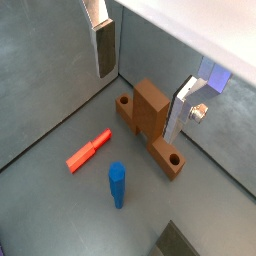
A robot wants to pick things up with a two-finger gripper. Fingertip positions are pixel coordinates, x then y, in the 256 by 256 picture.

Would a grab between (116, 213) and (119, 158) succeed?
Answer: Yes

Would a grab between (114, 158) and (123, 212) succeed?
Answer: Yes

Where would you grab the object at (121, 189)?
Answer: [[102, 185], [132, 182]]

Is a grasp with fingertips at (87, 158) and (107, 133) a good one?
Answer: No

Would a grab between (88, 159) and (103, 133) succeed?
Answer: No

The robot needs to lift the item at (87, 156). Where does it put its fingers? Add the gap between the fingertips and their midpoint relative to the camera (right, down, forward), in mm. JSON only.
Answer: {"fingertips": [[84, 143], [95, 164]], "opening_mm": 48, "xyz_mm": [-73, 38, 324]}

